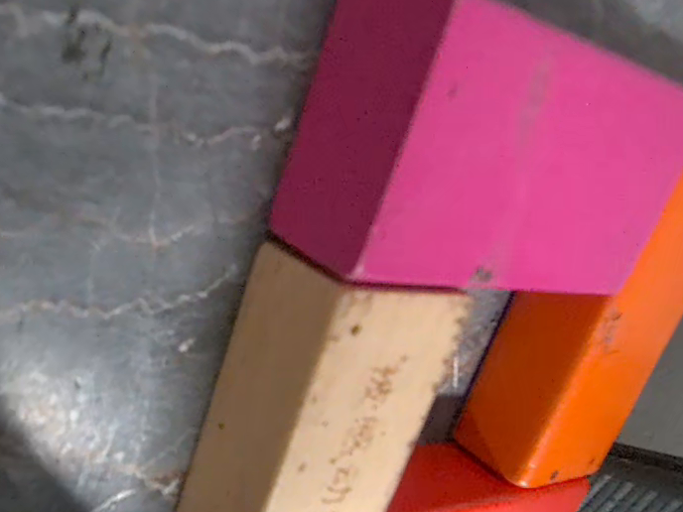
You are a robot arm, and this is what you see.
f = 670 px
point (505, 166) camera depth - 84 mm
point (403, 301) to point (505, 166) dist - 18 mm
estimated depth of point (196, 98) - 69 mm
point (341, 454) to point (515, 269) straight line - 31 mm
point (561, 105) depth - 86 mm
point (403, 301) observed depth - 81 mm
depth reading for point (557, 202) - 94 mm
